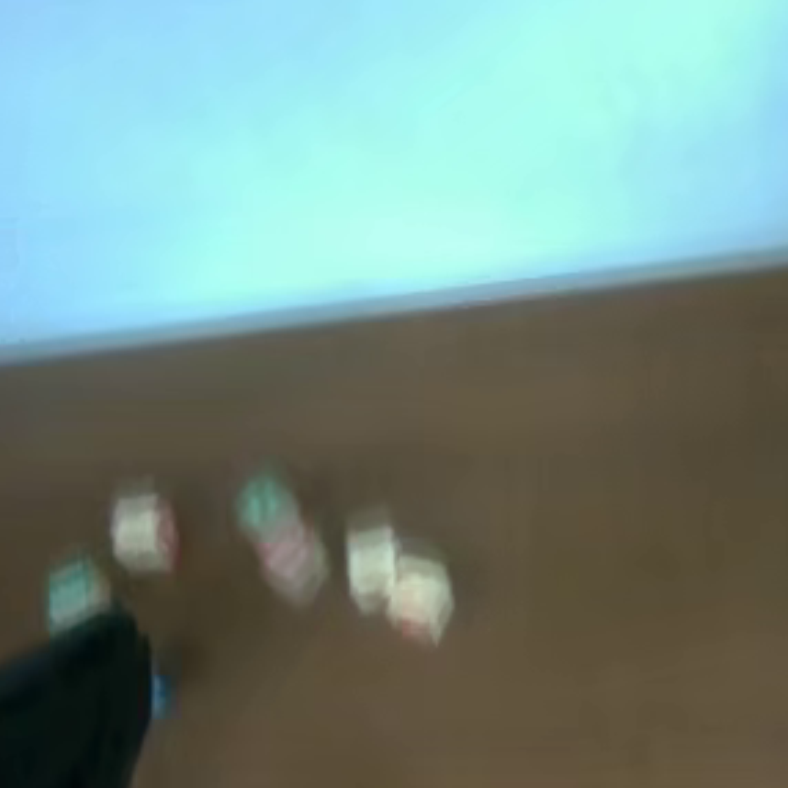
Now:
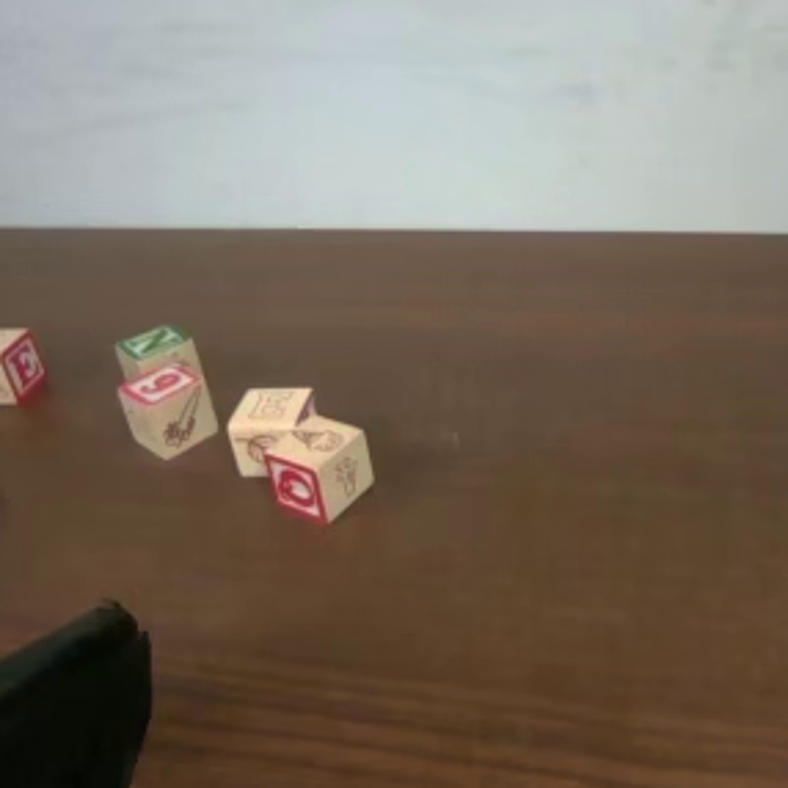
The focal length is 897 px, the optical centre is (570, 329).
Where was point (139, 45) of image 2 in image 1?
[141, 215]
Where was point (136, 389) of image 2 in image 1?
[271, 564]
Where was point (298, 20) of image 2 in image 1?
[276, 180]
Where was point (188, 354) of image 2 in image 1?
[294, 518]
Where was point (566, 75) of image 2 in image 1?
[510, 187]
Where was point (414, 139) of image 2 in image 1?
[392, 247]
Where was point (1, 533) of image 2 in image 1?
[221, 691]
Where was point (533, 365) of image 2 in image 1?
[537, 461]
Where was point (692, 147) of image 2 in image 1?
[622, 221]
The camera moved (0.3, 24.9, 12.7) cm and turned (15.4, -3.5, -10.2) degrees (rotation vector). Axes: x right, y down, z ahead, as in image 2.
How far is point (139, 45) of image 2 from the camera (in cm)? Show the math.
Same point in image 1: (141, 215)
Lens distortion: small
Corrected for the turn = (141, 215) rotated by (-15.4, 3.5, 10.2) degrees = (214, 389)
Parallax in y = 389 - 45 = 344 px
Pixels from centre = 389 - 329 = 60 px
Depth = (focal length * move down - pixels from centre * move ahead) / parallax = (897 * 24.9 - 60 * 12.7) / 344 = (22335.3 - 762) / 344 = 21573.3 / 344 = 62.7 cm
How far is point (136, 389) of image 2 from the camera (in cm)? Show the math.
Same point in image 1: (271, 564)
Lens distortion: small
Corrected for the turn = (271, 564) rotated by (-15.4, 3.5, 10.2) degrees = (240, 779)
Parallax in y = 779 - 389 = 390 px
Pixels from centre = 779 - 329 = 450 px
Depth = (focal length * move down - pixels from centre * move ahead) / parallax = (897 * 24.9 - 450 * 12.7) / 390 = (22335.3 - 5715) / 390 = 16620.3 / 390 = 42.6 cm
